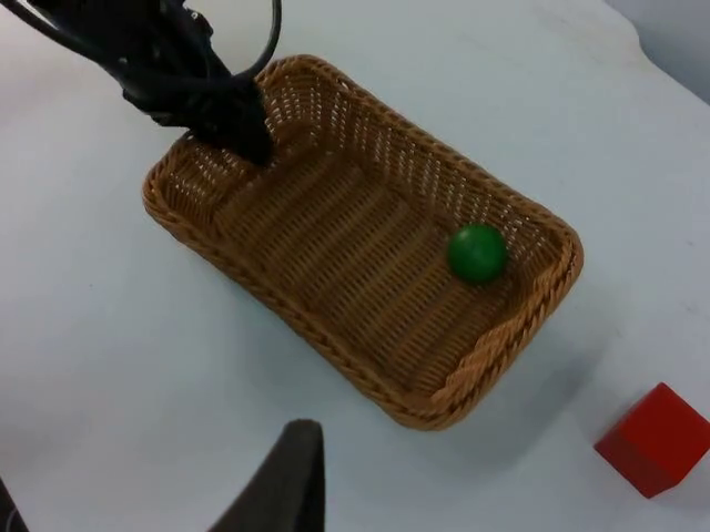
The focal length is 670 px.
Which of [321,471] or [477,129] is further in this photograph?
[477,129]

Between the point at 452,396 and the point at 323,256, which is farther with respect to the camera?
the point at 323,256

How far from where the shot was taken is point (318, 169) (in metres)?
0.583

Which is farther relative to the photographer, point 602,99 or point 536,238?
point 602,99

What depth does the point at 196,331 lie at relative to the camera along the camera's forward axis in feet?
1.687

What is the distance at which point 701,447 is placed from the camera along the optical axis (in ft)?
1.432

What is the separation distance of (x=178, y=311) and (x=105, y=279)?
2.56 inches

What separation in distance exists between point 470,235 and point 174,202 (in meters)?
0.228

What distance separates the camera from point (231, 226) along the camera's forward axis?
550mm

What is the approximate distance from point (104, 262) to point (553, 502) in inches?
14.99

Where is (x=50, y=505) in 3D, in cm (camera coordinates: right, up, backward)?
(-19.9, -14.5, -44.8)

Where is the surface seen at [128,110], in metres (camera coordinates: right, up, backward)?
(-0.206, 0.160, -0.622)

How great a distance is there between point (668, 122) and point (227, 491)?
51.5 centimetres

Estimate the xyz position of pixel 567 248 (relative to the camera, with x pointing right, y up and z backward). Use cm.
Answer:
(15.2, 2.6, -48.3)

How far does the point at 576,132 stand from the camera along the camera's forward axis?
2.075 ft

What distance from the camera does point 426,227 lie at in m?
0.557

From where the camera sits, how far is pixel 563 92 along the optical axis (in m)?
0.657

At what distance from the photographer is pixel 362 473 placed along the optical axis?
0.466 meters

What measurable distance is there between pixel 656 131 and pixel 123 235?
1.601ft

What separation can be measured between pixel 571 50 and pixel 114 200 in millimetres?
466

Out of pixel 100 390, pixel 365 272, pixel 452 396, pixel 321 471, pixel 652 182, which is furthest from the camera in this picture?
pixel 652 182

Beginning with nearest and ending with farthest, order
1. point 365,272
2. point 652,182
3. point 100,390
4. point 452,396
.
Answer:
point 452,396, point 100,390, point 365,272, point 652,182

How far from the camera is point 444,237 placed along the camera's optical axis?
55.3cm
